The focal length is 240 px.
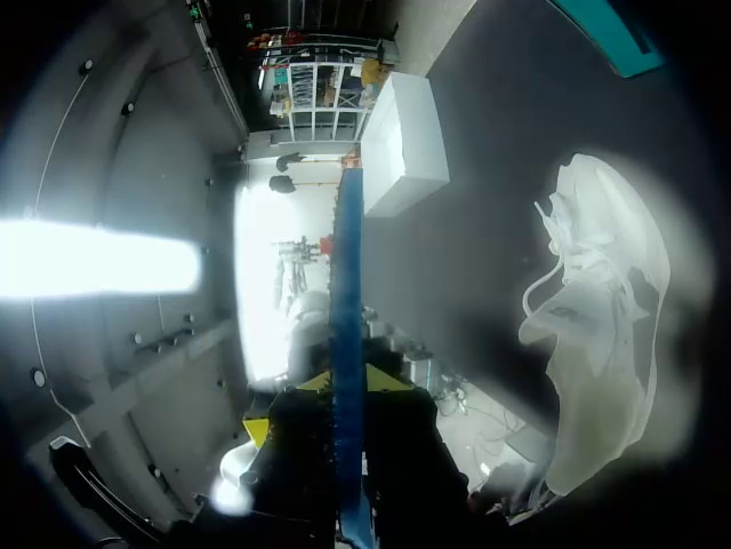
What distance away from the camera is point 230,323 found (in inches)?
176.20

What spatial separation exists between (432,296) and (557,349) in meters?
0.440

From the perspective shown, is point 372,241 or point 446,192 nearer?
point 446,192

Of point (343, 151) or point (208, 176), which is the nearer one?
point (208, 176)

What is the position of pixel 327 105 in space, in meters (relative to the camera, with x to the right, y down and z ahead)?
(-0.544, -2.998, 3.427)

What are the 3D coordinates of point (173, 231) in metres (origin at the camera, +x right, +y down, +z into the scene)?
(-3.043, -0.751, 3.057)

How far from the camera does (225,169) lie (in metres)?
4.487

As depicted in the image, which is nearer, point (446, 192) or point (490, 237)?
point (490, 237)

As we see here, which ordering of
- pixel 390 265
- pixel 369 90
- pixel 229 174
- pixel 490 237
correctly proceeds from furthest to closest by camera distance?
pixel 229 174
pixel 369 90
pixel 390 265
pixel 490 237

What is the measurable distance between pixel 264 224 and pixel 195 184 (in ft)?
5.535

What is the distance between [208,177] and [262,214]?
144.9cm

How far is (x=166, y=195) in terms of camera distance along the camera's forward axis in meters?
2.716

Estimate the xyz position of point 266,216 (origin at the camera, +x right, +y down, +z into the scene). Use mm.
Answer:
(-1889, -1249, 4624)

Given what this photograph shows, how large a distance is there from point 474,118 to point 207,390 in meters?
5.027

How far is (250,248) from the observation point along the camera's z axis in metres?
4.590

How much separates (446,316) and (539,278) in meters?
0.268

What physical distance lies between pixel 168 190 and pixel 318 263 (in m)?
3.034

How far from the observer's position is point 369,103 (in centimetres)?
258.1

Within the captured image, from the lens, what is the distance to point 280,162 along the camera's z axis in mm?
4569

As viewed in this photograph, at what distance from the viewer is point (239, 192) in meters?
4.538

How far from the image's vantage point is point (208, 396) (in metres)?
3.519

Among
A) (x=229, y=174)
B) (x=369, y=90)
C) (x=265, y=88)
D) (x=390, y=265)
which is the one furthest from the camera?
(x=229, y=174)

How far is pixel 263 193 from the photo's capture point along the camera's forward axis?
4634mm
